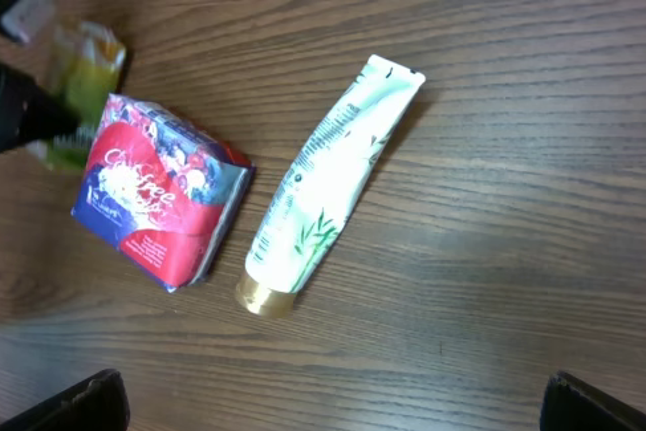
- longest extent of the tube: 208 millimetres
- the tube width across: 54 millimetres
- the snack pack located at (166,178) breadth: 129 millimetres
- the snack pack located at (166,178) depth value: 334 millimetres
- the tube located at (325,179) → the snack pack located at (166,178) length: 127 millimetres
